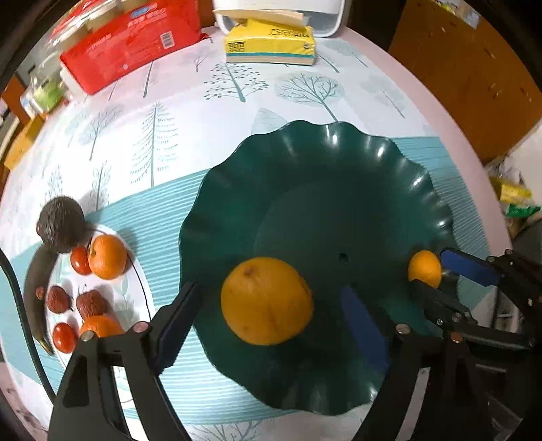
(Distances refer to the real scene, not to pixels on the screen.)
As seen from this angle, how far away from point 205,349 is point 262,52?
1.163 feet

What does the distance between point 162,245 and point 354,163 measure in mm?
185

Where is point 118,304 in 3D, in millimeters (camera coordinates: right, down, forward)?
(-138, 68, 144)

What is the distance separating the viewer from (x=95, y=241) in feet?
0.421

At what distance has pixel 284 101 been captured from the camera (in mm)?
212

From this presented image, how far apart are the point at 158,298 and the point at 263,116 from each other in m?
0.206

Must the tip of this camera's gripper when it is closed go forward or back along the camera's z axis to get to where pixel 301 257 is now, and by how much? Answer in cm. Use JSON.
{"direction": "forward", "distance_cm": 2.3}

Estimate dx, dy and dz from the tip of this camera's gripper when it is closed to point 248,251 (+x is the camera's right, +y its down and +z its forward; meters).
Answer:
(-0.016, -0.019, 0.023)

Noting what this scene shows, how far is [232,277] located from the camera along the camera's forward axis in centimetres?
11.2

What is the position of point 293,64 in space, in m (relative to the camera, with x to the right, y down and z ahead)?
(0.036, -0.250, 0.242)

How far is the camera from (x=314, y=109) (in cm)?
20.9

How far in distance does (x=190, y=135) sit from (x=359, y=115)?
199 millimetres

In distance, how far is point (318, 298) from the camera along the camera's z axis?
144mm

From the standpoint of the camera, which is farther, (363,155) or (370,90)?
(370,90)

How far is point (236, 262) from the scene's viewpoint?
14.8 cm

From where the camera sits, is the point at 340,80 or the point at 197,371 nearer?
the point at 197,371

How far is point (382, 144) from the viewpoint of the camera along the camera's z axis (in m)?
0.164

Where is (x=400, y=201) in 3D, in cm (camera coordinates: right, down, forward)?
(12.1, -2.6, 16.4)

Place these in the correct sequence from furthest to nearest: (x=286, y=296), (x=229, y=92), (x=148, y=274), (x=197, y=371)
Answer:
(x=229, y=92), (x=148, y=274), (x=197, y=371), (x=286, y=296)

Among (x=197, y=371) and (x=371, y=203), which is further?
(x=371, y=203)

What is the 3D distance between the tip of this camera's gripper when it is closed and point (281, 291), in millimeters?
29

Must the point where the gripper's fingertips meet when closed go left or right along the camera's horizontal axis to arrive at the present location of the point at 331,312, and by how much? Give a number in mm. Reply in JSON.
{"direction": "right", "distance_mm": 46}

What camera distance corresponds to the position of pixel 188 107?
0.212 meters

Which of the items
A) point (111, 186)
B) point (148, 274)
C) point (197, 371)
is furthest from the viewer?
point (111, 186)

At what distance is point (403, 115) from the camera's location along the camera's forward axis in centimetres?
21.6

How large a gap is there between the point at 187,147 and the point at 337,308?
0.203m

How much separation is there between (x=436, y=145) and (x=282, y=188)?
240 millimetres
